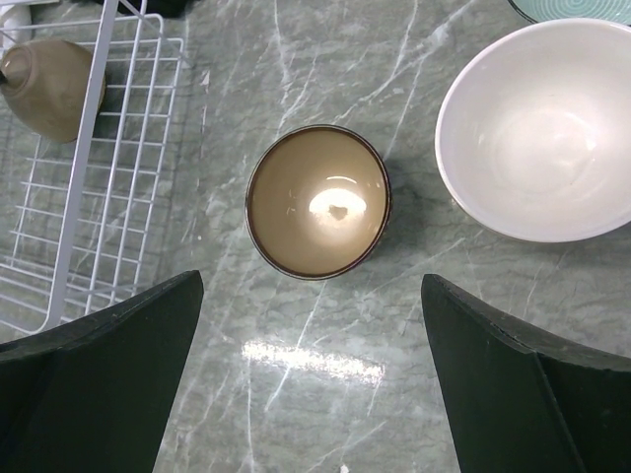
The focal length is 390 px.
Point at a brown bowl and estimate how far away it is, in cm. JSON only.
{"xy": [318, 189], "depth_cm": 33.8}
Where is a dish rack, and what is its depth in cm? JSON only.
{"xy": [77, 202], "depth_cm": 29.2}
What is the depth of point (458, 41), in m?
0.308
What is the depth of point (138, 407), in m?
0.102
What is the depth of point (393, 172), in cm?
31.8
